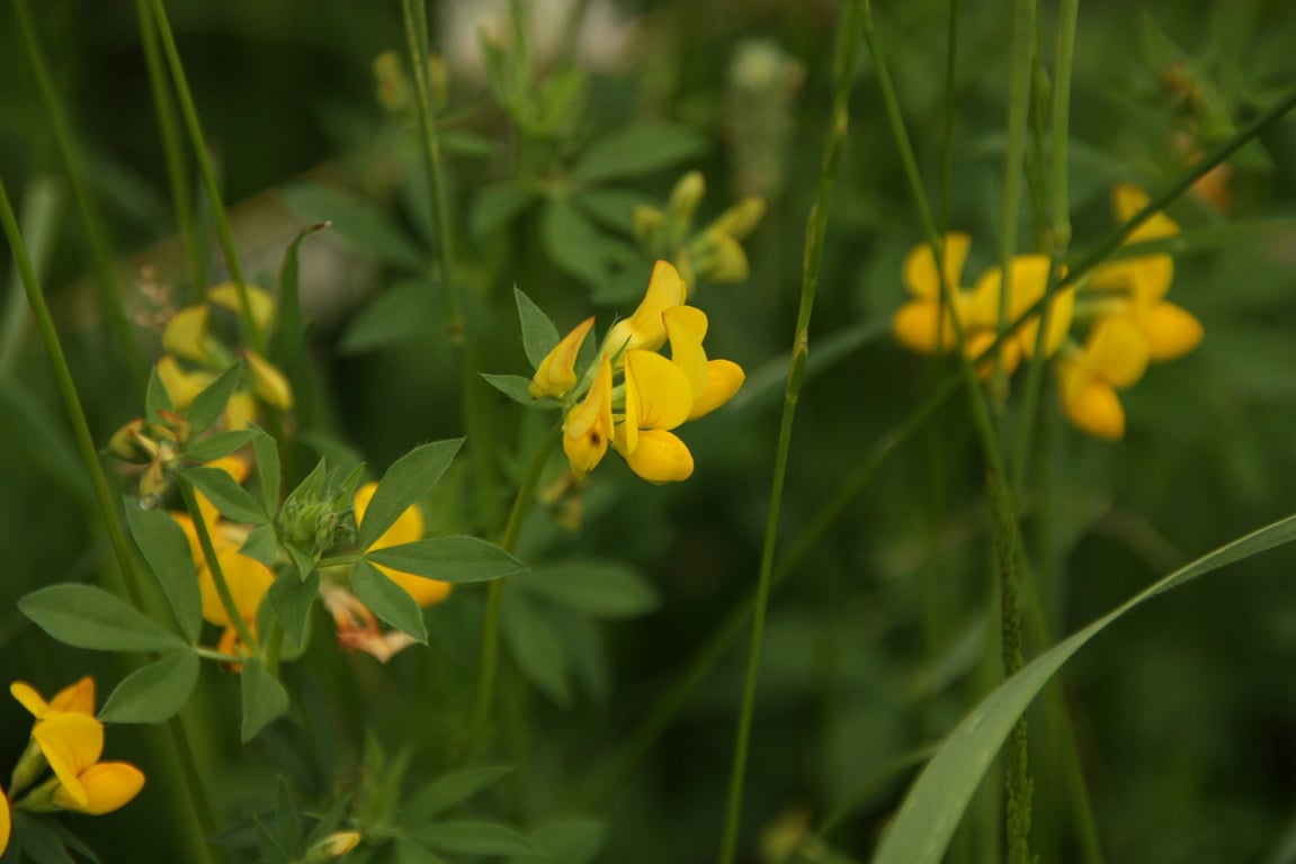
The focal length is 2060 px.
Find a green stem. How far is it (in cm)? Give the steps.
Location: (498, 595)
Edges: (464, 758), (555, 424)
Apparent size = sqrt((555 - 464)^2 + (758 - 424)^2) = 346 px
Real size ≈ 3.3 cm
Distance from the camera = focal length * real size / apparent size = 2060 * 3.3 / 346 = 19.6 cm
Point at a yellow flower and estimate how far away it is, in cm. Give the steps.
Location: (77, 750)
Edges: (20, 682), (112, 810)
Apparent size = sqrt((112 - 20)^2 + (810 - 682)^2) = 158 px
Real size ≈ 1.3 cm
Distance from the camera = focal length * real size / apparent size = 2060 * 1.3 / 158 = 16.9 cm
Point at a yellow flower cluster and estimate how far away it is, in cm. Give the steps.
Location: (1091, 305)
Edges: (904, 305), (1200, 331)
Apparent size = sqrt((1200 - 904)^2 + (331 - 305)^2) = 297 px
Real size ≈ 3.3 cm
Distance from the camera = focal length * real size / apparent size = 2060 * 3.3 / 297 = 22.9 cm
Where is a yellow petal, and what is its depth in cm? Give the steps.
Location: (590, 424)
Edges: (575, 476), (607, 358)
Apparent size = sqrt((607 - 575)^2 + (476 - 358)^2) = 122 px
Real size ≈ 1.0 cm
Distance from the camera = focal length * real size / apparent size = 2060 * 1.0 / 122 = 16.9 cm
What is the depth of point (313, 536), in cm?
17.7
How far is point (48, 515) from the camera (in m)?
0.29
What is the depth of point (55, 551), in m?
0.29
